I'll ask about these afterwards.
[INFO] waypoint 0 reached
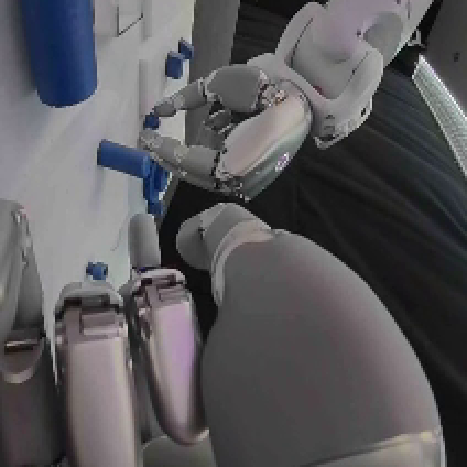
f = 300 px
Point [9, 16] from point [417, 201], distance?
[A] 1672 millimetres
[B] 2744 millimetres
[A]
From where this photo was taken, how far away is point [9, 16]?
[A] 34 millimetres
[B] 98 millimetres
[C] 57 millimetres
[B]
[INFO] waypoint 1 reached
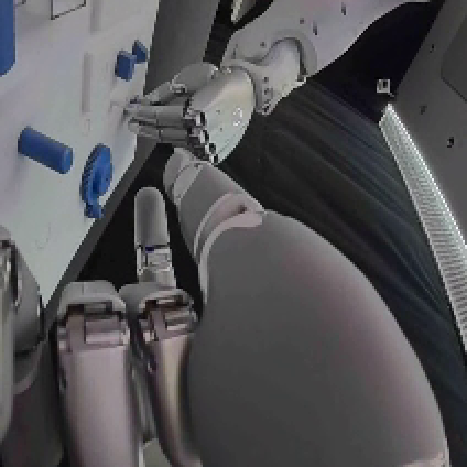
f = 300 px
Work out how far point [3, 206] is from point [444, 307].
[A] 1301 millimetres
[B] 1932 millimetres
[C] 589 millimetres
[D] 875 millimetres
[B]
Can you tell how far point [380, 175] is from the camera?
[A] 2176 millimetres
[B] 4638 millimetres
[A]
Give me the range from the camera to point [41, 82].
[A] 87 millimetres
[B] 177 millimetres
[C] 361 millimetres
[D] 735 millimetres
[B]
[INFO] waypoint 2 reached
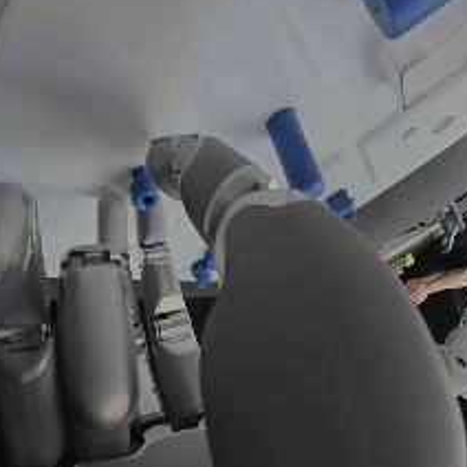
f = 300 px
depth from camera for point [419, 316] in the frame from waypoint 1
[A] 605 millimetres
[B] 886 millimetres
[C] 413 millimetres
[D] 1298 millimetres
[D]
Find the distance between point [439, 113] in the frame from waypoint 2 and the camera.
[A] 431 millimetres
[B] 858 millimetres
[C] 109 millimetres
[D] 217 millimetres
[D]
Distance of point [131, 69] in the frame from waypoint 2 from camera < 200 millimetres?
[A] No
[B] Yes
[B]
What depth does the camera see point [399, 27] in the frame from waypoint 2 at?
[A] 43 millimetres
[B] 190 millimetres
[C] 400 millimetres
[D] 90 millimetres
[D]
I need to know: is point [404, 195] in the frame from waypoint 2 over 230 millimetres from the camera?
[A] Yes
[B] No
[A]
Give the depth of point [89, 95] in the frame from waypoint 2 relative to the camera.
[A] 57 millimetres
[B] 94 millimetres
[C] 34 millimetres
[B]
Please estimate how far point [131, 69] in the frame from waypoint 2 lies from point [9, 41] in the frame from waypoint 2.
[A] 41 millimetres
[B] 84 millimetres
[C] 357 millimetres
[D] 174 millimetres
[A]
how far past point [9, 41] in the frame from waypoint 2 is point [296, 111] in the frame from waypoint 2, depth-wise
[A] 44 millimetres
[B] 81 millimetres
[B]
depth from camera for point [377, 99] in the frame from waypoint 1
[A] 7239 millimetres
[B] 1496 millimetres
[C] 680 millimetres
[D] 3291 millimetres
[D]
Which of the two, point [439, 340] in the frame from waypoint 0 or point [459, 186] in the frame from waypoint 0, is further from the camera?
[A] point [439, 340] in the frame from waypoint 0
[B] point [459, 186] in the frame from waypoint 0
[B]
